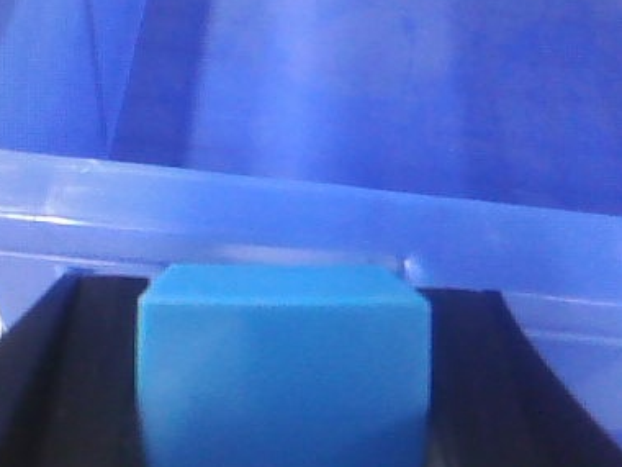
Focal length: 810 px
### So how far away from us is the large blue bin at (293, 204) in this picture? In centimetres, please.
17.7 cm from the camera.

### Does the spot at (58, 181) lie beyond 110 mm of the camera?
Yes.

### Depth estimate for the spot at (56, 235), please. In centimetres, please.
Estimated at 17.0 cm.

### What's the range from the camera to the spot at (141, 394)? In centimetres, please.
Its depth is about 9.3 cm.

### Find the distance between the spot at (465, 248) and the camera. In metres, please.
0.178 m.

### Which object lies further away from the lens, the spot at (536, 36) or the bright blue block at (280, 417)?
The spot at (536, 36) lies farther out.

